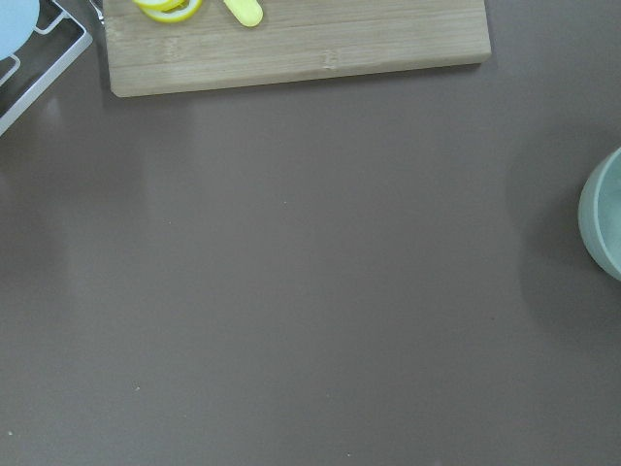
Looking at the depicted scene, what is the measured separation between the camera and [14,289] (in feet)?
1.232

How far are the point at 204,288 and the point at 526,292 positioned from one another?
286 millimetres

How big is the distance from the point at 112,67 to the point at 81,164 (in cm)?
8.5

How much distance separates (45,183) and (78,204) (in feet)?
0.107

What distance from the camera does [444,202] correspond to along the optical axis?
403 mm

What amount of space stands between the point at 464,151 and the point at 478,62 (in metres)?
0.081

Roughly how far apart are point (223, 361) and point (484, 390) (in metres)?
0.230

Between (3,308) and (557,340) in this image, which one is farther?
(557,340)

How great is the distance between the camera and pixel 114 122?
387 millimetres

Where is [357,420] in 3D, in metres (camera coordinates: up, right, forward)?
(-0.161, 0.041, 0.390)

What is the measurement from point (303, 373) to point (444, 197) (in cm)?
19.9

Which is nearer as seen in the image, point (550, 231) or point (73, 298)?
point (73, 298)

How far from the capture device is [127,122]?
388 millimetres

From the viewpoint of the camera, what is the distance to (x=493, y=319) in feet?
1.317

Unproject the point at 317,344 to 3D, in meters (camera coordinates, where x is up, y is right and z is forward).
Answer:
(-0.095, 0.006, 0.390)

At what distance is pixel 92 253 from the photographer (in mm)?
381

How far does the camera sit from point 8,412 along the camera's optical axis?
0.371 meters

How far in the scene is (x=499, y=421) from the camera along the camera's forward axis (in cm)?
39.8

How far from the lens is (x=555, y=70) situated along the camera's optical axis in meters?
0.415

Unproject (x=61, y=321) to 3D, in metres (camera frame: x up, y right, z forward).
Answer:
(-0.073, -0.209, 0.377)
